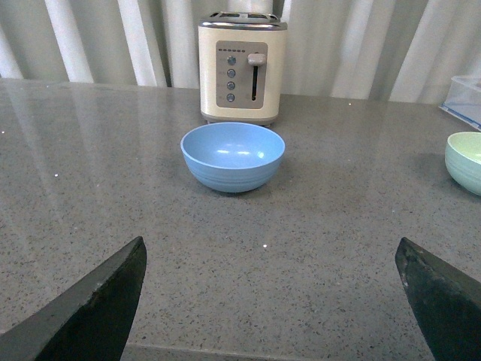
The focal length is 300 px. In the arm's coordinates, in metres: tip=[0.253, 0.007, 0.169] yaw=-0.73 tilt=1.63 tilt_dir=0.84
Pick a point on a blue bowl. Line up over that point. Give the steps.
Blue bowl: pixel (233, 156)
Spot straight below the gripper: below the picture
Error right in the picture ≈ -0.015 m
Error up in the picture ≈ 0.339 m
Picture right, in the arm's axes = (cos(yaw), sin(yaw)) = (cos(-0.73), sin(-0.73)) = (0.745, -0.667)
Picture up, in the arm's axes = (-sin(yaw), cos(yaw)) = (0.667, 0.745)
Move = error right · picture right + error up · picture up = -0.015 · (0.745, -0.667) + 0.339 · (0.667, 0.745) = (0.215, 0.263) m
Target = tip + move = (0.253, 0.007) + (0.215, 0.263) = (0.468, 0.270) m
Distance to move = √(0.215² + 0.263²) = 0.340 m
Already lined up (within 0.02 m)? 0.340 ≥ 0.02, so no
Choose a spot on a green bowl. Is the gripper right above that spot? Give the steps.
Green bowl: pixel (464, 162)
Spot straight below the gripper: below the picture
Error right in the picture ≈ 0.281 m
Error up in the picture ≈ 0.269 m
Picture right, in the arm's axes = (cos(yaw), sin(yaw)) = (cos(-0.73), sin(-0.73)) = (0.745, -0.667)
Picture up, in the arm's axes = (-sin(yaw), cos(yaw)) = (0.667, 0.745)
Move = error right · picture right + error up · picture up = 0.281 · (0.745, -0.667) + 0.269 · (0.667, 0.745) = (0.389, 0.013) m
Target = tip + move = (0.253, 0.007) + (0.389, 0.013) = (0.642, 0.020) m
Distance to move = √(0.389² + 0.013²) = 0.389 m
Lined up (within 0.02 m)? 0.389 ≥ 0.02, so no
